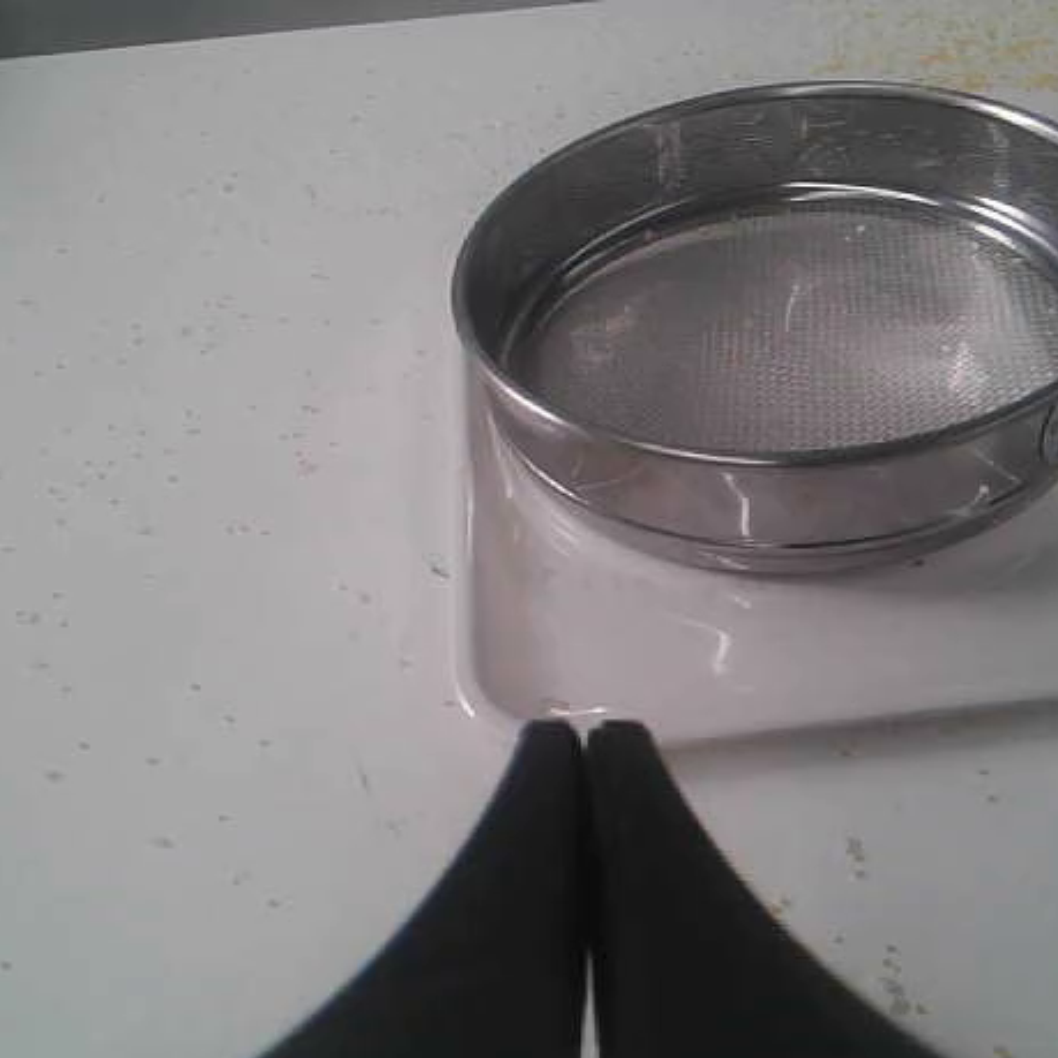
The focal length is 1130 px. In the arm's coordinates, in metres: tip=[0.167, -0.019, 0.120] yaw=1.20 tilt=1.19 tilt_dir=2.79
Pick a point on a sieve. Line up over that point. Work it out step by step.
Sieve: at (810, 321)
Where the gripper would land: below the image
Gap right in the image ≈ 0.078 m
Gap up in the image ≈ 0.269 m
Image right, in the arm's axes = (cos(yaw), sin(yaw)) = (cos(1.20), sin(1.20)) = (0.362, 0.932)
Image up, in the arm's axes = (-sin(yaw), cos(yaw)) = (-0.932, 0.362)
Move = gap right × image right + gap up × image up = 0.078 × (0.362, 0.932) + 0.269 × (-0.932, 0.362) = (-0.222, 0.170) m
Target = tip + move = (0.167, -0.019) + (-0.222, 0.170) = (-0.055, 0.151) m
Length of the move = √((-0.222)² + 0.170²) = 0.280 m
Lined up before the move (within 0.02 m)? 0.280 ≥ 0.02, so no
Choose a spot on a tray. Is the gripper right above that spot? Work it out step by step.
Tray: at (824, 655)
Where the gripper would land: below the image
Gap right in the image ≈ 0.060 m
Gap up in the image ≈ 0.126 m
Image right, in the arm's axes = (cos(yaw), sin(yaw)) = (cos(1.20), sin(1.20)) = (0.362, 0.932)
Image up, in the arm's axes = (-sin(yaw), cos(yaw)) = (-0.932, 0.362)
Move = gap right × image right + gap up × image up = 0.060 × (0.362, 0.932) + 0.126 × (-0.932, 0.362) = (-0.096, 0.102) m
Target = tip + move = (0.167, -0.019) + (-0.096, 0.102) = (0.071, 0.083) m
Length of the move = √((-0.096)² + 0.102²) = 0.140 m
Lined up (within 0.02 m)? 0.140 ≥ 0.02, so no
